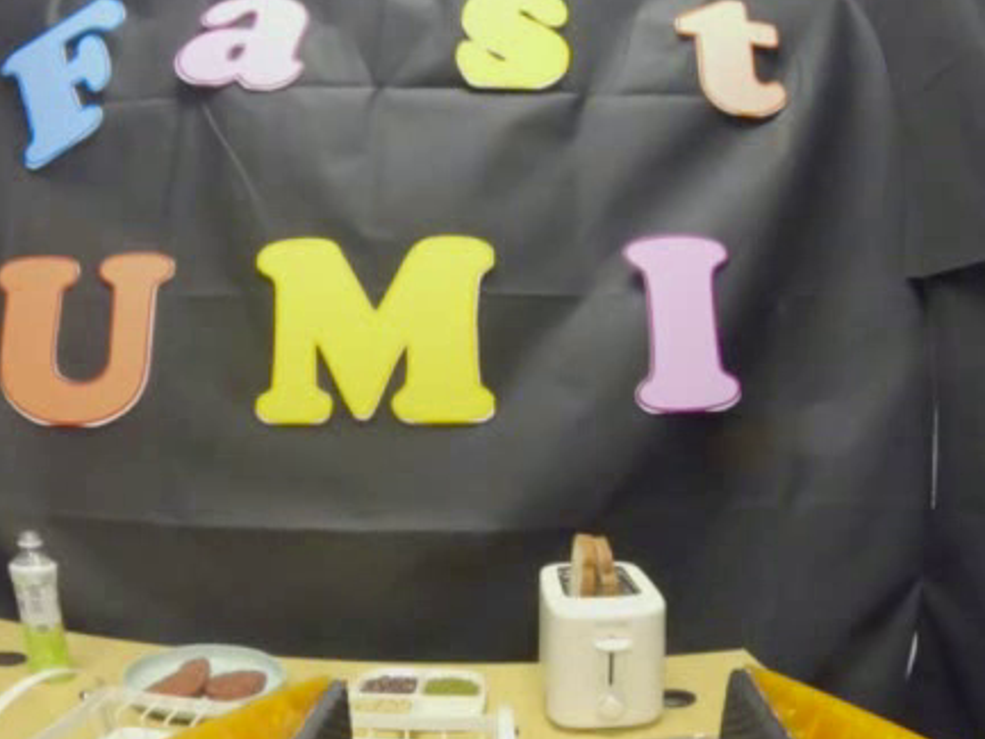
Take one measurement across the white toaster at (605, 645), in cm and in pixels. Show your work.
Actual span ~ 12.6 cm
Opposite edges: (540, 645), (663, 645)
Apparent span = 663 - 540 = 123 px
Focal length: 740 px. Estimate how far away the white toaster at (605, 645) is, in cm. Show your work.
Depth = focal length * actual span / apparent span = 740 * 12.6 / 123 = 75.8 cm
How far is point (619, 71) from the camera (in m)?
1.118
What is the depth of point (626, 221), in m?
1.102
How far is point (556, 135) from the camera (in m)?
1.099
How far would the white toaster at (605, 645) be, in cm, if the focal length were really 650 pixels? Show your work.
Depth = focal length * actual span / apparent span = 650 * 12.6 / 123 = 66.6 cm
